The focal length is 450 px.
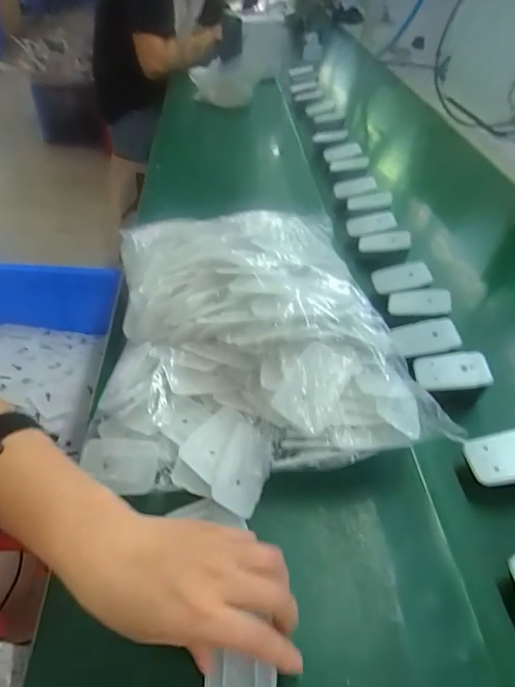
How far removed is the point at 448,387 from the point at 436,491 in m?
0.108

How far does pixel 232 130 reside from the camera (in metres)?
1.076

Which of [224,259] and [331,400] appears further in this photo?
[224,259]

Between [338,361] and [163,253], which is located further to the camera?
[163,253]

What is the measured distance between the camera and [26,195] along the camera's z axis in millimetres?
1898

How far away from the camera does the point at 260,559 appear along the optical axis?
27.6 centimetres

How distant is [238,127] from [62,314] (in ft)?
1.968

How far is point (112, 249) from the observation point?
69.39 inches

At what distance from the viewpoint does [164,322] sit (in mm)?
428

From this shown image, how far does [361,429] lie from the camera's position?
1.185 ft

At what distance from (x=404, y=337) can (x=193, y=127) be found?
924 millimetres

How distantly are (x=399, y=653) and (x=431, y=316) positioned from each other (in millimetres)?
318

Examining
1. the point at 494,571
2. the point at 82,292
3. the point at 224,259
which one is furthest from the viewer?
the point at 82,292

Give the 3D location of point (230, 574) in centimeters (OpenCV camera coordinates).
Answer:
(-1.6, 13.6, 26.4)

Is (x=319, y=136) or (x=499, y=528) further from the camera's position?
(x=319, y=136)

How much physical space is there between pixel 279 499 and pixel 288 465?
0.035 metres

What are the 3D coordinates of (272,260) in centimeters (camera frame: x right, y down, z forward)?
(1.4, -7.8, 42.0)

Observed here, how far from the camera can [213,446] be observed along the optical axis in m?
0.370

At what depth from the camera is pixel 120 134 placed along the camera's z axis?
1.357 metres

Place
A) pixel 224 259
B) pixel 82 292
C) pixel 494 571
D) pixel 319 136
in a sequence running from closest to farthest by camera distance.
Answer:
pixel 494 571
pixel 224 259
pixel 82 292
pixel 319 136

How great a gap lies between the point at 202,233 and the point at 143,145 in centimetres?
104.3

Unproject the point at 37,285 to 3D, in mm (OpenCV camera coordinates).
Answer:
(-374, -98, 765)

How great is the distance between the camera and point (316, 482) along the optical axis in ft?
1.228
